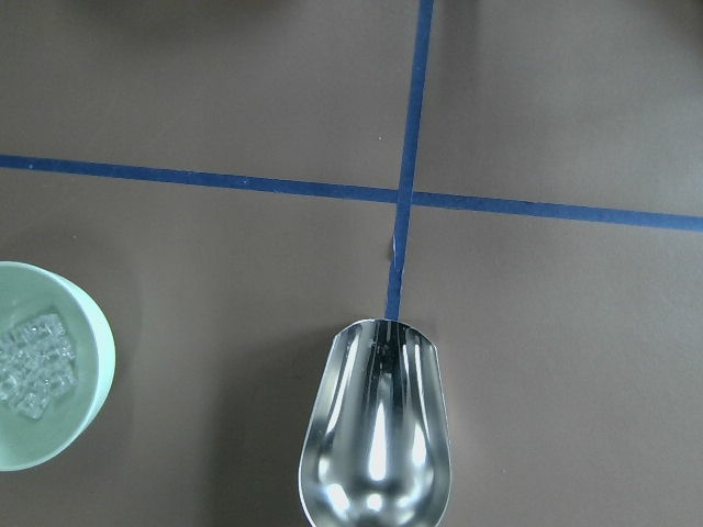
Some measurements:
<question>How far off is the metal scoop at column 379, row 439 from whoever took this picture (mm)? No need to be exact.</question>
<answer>340 millimetres</answer>
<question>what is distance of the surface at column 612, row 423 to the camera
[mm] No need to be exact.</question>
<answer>354 millimetres</answer>
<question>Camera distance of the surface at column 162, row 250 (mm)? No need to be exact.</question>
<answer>383 millimetres</answer>
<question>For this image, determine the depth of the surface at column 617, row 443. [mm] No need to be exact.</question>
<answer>353 millimetres</answer>
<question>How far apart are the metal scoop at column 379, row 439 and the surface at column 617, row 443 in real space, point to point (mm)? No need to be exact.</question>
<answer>167 millimetres</answer>
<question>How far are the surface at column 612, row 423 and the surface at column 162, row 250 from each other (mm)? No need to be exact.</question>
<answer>348 millimetres</answer>
